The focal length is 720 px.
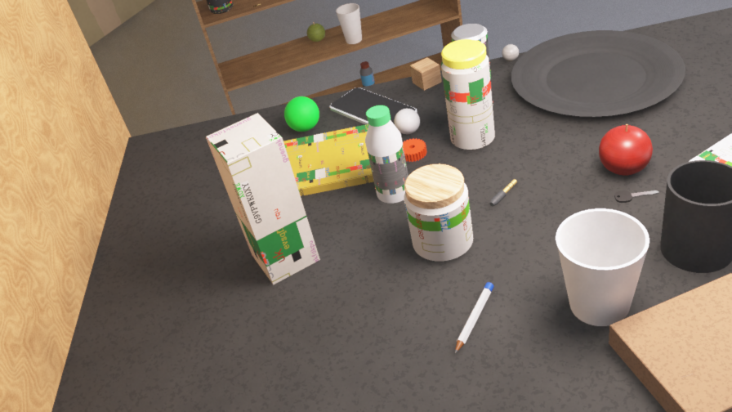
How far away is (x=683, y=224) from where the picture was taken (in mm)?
779

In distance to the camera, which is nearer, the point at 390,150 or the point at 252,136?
the point at 252,136

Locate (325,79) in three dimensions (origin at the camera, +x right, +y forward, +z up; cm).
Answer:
(-15.3, 271.7, 47.7)

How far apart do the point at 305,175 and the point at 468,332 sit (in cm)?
38.7

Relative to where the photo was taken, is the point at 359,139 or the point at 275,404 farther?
the point at 359,139

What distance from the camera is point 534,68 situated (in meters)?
1.185

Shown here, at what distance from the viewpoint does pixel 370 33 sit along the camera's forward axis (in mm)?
2423

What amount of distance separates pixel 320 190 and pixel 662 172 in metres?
0.470

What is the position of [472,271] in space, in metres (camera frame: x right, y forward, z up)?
(0.130, 0.875, -0.080)

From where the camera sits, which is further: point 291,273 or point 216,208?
point 216,208

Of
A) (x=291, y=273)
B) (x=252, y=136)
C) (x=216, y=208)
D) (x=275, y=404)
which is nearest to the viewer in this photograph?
(x=275, y=404)

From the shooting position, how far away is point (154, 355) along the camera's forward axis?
2.840 ft

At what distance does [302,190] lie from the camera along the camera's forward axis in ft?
3.438

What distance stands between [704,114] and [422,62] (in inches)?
17.53

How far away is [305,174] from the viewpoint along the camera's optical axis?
42.14 inches

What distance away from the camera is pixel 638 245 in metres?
0.751

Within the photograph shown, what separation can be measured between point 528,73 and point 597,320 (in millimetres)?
525

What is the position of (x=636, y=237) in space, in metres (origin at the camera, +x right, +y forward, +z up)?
(0.283, 0.752, -0.033)

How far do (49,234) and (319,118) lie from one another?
1.555ft

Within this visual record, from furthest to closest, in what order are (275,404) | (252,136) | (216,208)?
(216,208) → (252,136) → (275,404)

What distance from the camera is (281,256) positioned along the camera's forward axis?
903 mm

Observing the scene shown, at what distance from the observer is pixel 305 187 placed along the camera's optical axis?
104.6cm

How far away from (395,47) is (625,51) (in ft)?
5.570
